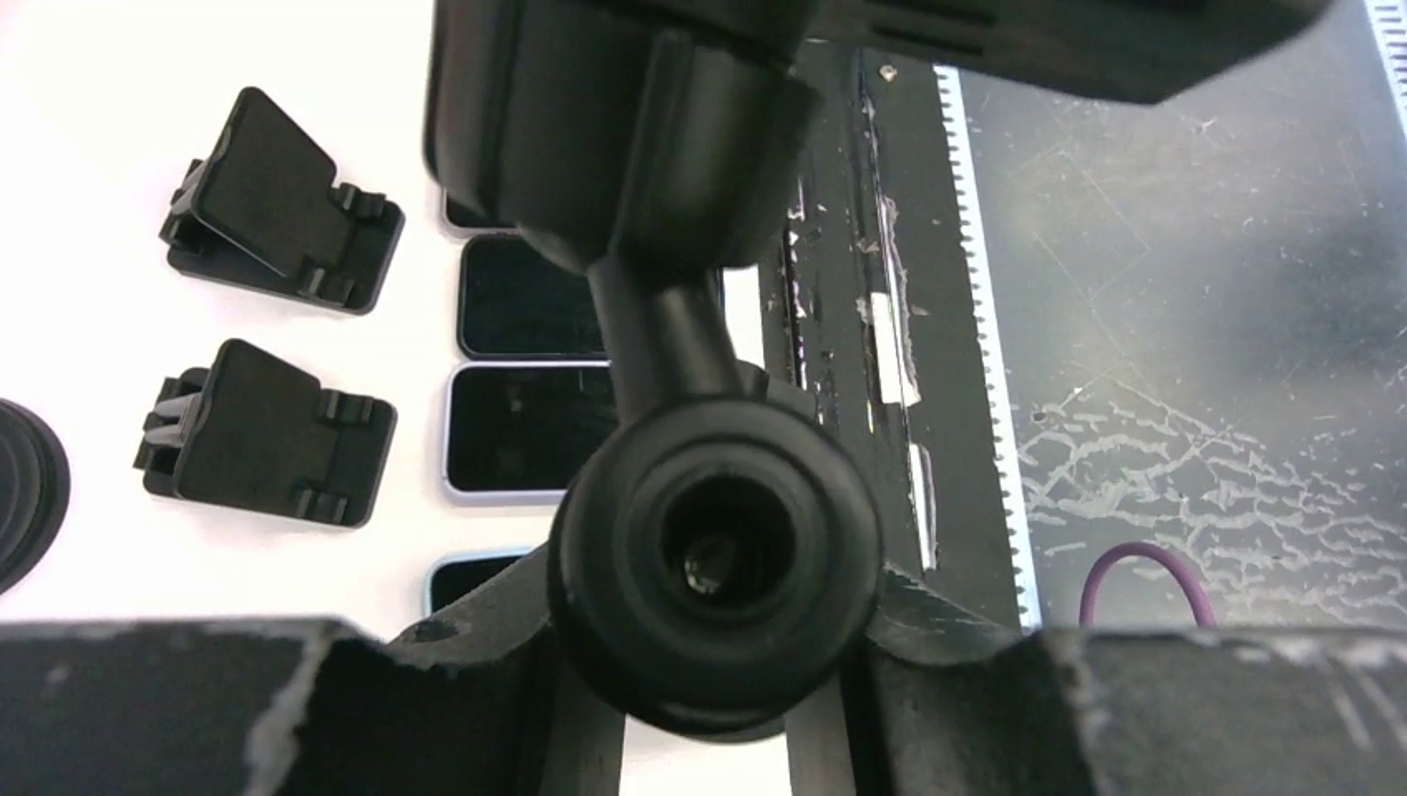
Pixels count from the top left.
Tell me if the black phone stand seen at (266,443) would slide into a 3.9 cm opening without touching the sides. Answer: no
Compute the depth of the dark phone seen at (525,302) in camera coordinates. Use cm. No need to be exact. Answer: 41 cm
